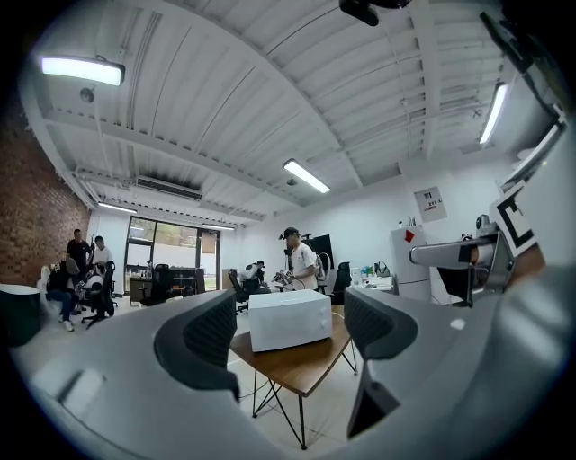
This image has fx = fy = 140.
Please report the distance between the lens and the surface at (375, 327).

5 cm

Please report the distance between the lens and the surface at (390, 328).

4 cm

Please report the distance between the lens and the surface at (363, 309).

7 cm

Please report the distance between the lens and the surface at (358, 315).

7 cm

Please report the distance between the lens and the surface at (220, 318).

6 cm

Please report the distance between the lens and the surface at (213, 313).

6 cm

